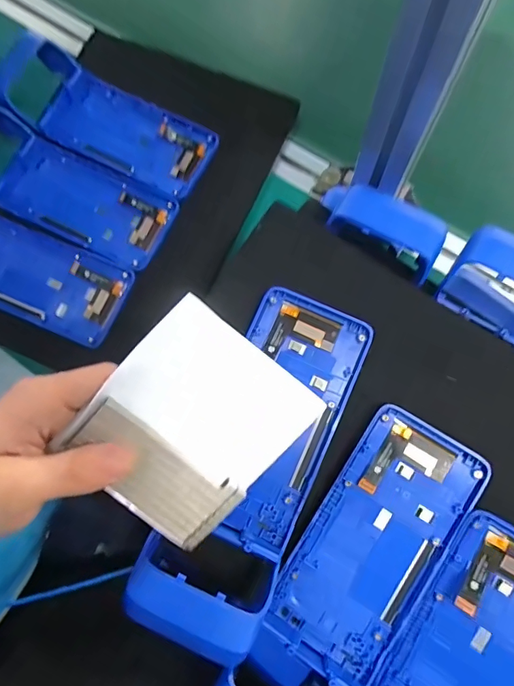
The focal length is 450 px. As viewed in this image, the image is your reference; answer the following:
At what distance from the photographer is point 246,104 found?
44.3 centimetres

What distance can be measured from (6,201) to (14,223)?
0.89 inches

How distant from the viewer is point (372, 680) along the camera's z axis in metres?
0.281

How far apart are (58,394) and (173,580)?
0.406 ft

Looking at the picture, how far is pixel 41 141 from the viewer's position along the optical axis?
45.0cm

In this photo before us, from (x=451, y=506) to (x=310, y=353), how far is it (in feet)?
0.443

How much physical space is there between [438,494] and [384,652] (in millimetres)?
103

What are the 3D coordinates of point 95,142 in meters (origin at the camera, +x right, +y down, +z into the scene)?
(-0.166, -0.207, 0.464)

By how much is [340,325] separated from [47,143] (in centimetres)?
35.5

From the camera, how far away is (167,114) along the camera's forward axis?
45.6 centimetres

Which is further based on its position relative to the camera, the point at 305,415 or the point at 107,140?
the point at 107,140

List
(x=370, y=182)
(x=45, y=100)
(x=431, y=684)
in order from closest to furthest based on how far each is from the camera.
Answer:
(x=431, y=684) → (x=370, y=182) → (x=45, y=100)

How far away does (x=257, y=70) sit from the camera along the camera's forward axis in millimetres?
1245

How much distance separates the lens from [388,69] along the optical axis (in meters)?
0.270

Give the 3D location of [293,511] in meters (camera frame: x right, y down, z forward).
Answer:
(0.024, 0.111, 0.297)

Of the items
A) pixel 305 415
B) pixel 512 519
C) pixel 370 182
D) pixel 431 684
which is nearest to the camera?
pixel 305 415

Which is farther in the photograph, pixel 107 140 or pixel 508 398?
pixel 107 140

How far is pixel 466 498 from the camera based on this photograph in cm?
28.9

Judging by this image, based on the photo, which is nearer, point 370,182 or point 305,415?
point 305,415

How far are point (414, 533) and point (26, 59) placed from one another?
541mm

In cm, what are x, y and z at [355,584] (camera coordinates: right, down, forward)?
(6.4, 15.8, 29.3)

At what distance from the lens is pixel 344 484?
0.302 meters

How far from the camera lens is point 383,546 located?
29.6 centimetres
